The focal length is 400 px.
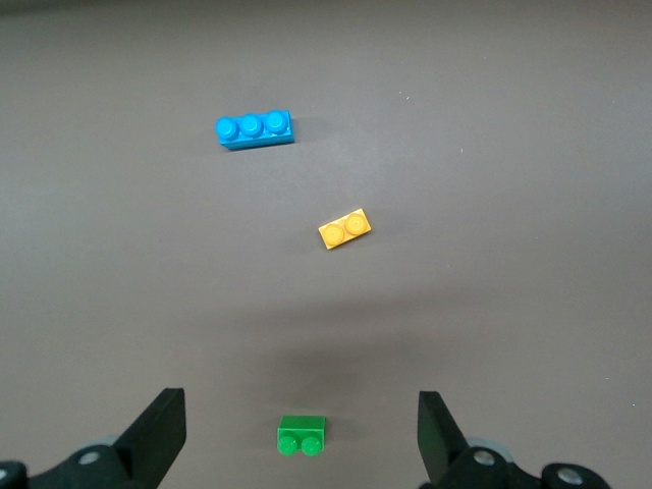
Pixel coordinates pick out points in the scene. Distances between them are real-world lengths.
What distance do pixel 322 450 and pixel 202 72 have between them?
55.9cm

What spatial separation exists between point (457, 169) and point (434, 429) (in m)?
0.464

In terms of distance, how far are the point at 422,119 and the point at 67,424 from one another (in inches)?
26.50

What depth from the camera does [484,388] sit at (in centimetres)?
55.5

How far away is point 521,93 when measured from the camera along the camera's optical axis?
52.6 centimetres

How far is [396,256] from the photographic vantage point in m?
0.546

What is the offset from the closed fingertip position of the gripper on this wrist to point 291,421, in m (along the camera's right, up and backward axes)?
(-0.042, -0.179, -0.387)

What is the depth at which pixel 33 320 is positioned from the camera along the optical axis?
1.864 feet

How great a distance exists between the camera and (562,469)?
0.321 feet

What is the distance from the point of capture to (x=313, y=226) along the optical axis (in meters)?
0.547

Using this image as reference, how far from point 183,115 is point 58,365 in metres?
0.406

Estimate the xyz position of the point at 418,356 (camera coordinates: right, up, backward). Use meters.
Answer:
(0.125, -0.151, -0.554)

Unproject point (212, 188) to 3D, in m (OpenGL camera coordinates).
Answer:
(-0.162, 0.083, -0.548)

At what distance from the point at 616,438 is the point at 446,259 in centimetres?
35.2

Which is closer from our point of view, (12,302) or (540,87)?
(540,87)

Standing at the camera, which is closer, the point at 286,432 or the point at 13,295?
the point at 286,432

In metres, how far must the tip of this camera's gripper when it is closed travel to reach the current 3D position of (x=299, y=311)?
0.393

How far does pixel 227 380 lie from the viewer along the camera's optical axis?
22.27 inches

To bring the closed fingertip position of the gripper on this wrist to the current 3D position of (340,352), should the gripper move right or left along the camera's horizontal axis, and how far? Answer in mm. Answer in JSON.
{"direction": "right", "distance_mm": 27}

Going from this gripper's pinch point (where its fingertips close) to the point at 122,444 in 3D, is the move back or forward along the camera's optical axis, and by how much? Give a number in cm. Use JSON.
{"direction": "back", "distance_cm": 5.1}

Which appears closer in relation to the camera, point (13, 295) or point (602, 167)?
point (602, 167)

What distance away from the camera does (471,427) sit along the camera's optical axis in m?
0.559

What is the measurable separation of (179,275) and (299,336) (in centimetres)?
18.9

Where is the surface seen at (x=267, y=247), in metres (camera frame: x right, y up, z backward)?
(-0.086, 0.003, -0.551)

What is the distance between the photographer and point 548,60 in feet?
1.713
